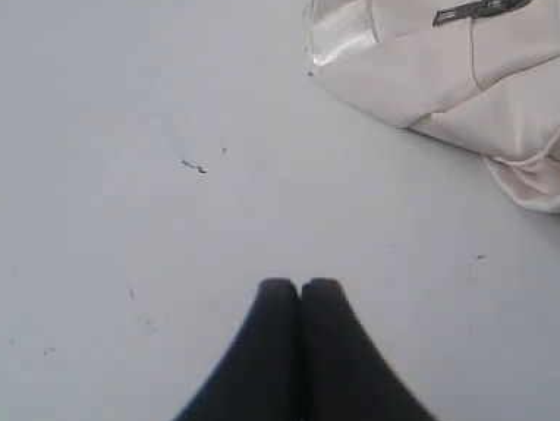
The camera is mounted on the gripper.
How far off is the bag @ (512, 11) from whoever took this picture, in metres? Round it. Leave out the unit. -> 0.30
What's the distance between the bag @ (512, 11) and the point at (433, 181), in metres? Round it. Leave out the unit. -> 0.08
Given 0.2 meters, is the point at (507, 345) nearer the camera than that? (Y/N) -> N
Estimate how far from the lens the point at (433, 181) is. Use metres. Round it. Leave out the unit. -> 0.32
